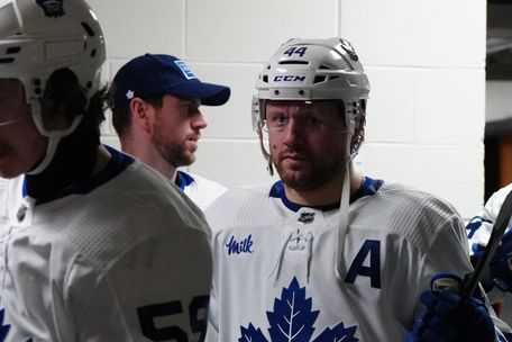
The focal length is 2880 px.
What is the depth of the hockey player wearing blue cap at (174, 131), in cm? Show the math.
Edge pixels: (136, 57), (205, 208)
Real size ≈ 37.8 cm
Size in pixels = √((205 − 136)² + (208 − 57)²) = 166 px
Depth = focal length × real size ÷ size in pixels = 2880 × 37.8 ÷ 166 = 655.8 cm
